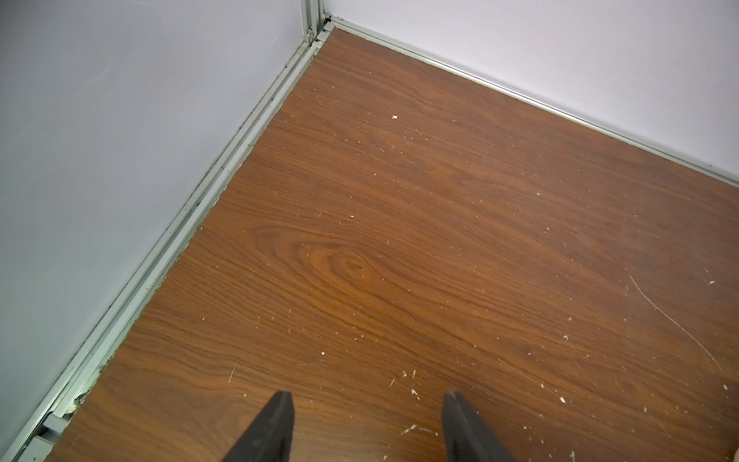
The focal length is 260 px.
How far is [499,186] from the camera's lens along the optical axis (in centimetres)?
37.2

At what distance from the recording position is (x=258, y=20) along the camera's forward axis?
0.348 metres

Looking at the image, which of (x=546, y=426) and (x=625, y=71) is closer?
(x=546, y=426)

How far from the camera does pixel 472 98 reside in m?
0.428

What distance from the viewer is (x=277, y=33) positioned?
387mm

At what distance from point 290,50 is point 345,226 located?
12.19 inches

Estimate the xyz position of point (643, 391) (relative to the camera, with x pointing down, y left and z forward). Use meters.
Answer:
(0.158, -0.316, 0.296)

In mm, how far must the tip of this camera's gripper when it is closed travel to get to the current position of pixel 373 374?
190

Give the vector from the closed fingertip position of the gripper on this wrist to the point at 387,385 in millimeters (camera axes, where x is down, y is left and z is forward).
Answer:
(86, -18, 172)

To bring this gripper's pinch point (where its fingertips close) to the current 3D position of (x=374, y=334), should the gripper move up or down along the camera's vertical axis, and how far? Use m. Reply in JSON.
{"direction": "down", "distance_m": 0.042}

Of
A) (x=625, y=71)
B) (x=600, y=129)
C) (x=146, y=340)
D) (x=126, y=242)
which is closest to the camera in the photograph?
(x=146, y=340)

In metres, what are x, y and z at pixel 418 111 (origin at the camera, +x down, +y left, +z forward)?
(-0.192, -0.078, 0.404)

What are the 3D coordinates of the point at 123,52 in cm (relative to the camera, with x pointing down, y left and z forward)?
(-15.6, 21.4, 22.6)

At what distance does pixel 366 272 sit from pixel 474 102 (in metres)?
0.327

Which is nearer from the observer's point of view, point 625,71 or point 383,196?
point 383,196

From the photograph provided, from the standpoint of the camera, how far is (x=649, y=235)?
373 mm

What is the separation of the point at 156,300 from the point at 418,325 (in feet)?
0.914

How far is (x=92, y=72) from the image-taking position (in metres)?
0.211

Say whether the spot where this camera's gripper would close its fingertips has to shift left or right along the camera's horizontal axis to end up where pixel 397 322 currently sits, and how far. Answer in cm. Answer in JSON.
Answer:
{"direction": "right", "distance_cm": 3.1}

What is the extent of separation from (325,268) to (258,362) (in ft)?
0.366

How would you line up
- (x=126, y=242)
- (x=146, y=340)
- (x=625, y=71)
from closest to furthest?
(x=146, y=340) → (x=126, y=242) → (x=625, y=71)

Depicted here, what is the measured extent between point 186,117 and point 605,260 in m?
0.555

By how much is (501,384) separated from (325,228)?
0.256m

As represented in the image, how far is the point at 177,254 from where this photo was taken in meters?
0.297

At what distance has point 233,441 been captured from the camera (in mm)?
237

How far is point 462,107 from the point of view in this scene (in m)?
0.417
